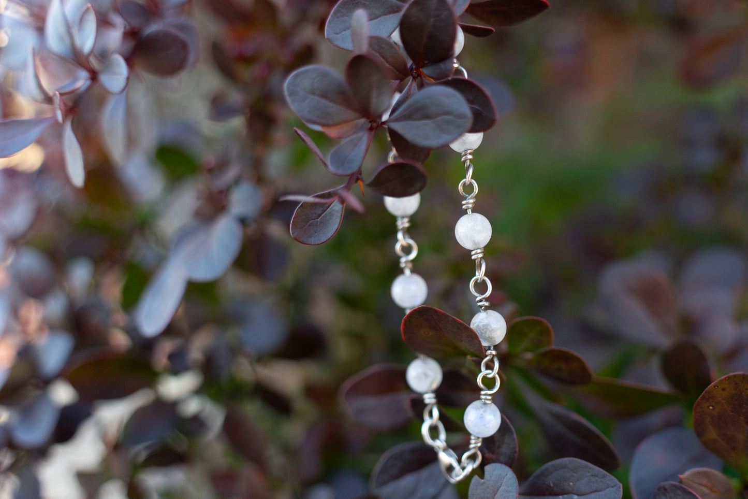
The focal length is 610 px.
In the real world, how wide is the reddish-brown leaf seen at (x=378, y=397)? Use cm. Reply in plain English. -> The width of the reddish-brown leaf seen at (x=378, y=397) is 1.2 centimeters.
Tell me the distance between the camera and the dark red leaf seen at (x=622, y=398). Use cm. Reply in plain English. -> In camera coordinates, the dark red leaf seen at (x=622, y=398) has a depth of 10.9 centimeters.
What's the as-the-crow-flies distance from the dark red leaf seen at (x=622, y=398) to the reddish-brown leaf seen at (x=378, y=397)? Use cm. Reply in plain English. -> The straight-line distance between the dark red leaf seen at (x=622, y=398) and the reddish-brown leaf seen at (x=378, y=397) is 4.4 centimeters.
